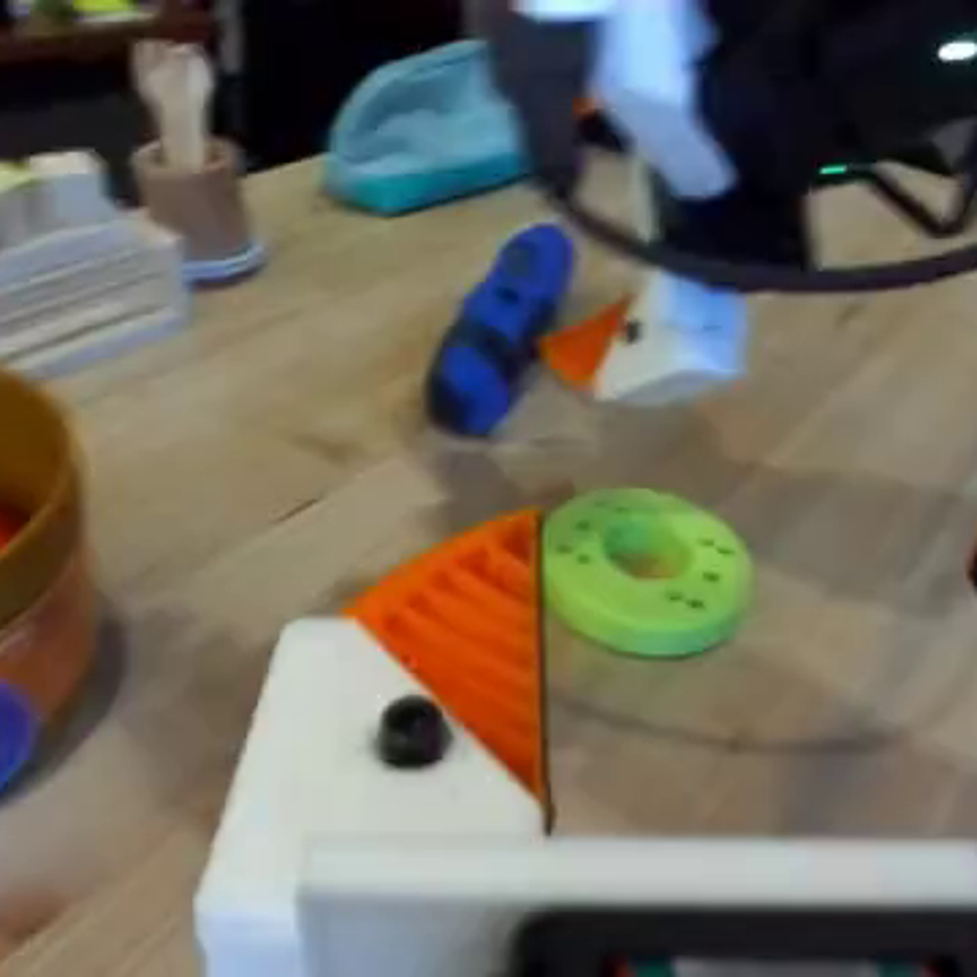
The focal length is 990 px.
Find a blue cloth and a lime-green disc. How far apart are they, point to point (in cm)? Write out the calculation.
Blue cloth: at (424, 134), depth ≈ 70.5 cm
Lime-green disc: at (647, 560), depth ≈ 43.2 cm
Offset in the image plane ≈ 31.2 cm
Depth offset = 70.5 − 43.2 = 27.3 cm
Total distance = √(offset in the image plane² + depth offset²) = √(31.2² + 27.3²) = 41.5 cm
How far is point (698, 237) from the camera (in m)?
0.321
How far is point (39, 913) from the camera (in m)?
0.286
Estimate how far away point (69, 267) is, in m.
0.508
